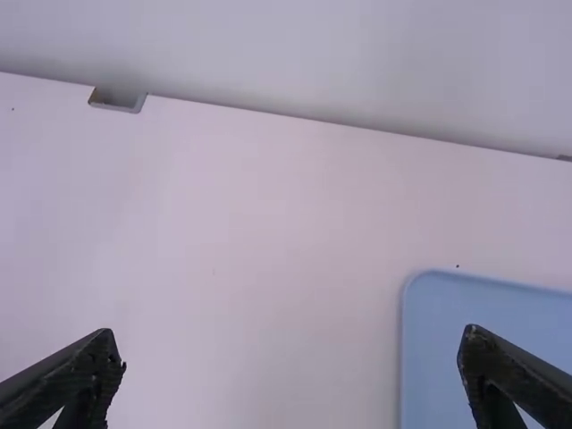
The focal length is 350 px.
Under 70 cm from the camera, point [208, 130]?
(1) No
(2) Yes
(2)
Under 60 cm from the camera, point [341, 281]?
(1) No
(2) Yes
(2)
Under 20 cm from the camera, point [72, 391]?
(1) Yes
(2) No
(1)
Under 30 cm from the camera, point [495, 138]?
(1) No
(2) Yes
(1)
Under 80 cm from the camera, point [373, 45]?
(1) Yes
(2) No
(1)
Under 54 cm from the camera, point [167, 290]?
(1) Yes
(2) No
(1)
